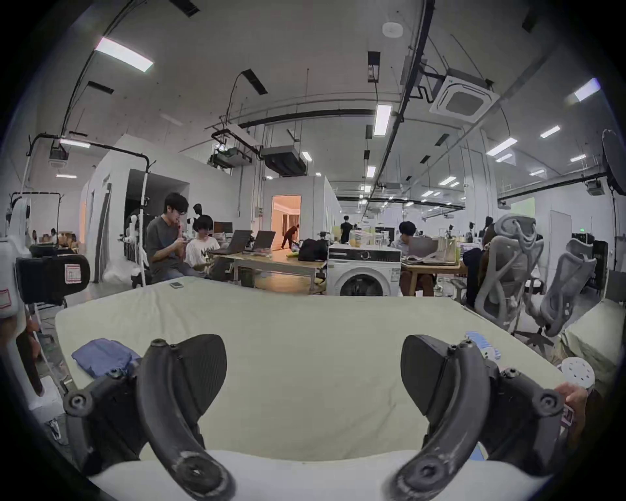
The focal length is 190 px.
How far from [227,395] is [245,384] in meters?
0.055

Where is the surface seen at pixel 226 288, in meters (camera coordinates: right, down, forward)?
(-0.543, 0.238, 1.075)

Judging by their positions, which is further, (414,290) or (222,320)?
(414,290)

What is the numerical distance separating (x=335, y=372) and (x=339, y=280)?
3.297 feet

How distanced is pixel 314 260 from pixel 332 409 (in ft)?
3.816

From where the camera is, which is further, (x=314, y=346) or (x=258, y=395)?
(x=314, y=346)

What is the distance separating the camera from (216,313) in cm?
71.4

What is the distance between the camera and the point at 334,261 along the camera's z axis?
1.398m

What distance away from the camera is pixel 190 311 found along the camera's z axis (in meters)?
0.687

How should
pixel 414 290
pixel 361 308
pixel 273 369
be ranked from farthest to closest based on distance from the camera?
pixel 414 290 > pixel 361 308 > pixel 273 369

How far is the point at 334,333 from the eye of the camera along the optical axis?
0.633 m

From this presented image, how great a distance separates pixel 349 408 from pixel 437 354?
36.6 cm

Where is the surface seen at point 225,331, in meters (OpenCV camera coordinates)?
(-0.316, 0.292, 0.582)

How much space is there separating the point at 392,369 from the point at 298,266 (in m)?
0.961

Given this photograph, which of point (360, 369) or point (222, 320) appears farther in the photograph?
point (222, 320)

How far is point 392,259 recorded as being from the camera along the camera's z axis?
1.315 metres

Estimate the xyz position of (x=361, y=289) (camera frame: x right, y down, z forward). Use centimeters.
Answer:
(38.1, 30.5, 141.9)

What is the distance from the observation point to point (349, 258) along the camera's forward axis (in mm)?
1379

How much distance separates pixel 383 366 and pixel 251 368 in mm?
361

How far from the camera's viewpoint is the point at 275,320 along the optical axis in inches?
28.31

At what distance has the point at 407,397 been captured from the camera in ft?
0.973

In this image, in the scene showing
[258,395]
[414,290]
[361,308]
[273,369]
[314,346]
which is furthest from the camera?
[414,290]

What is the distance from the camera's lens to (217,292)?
0.988m
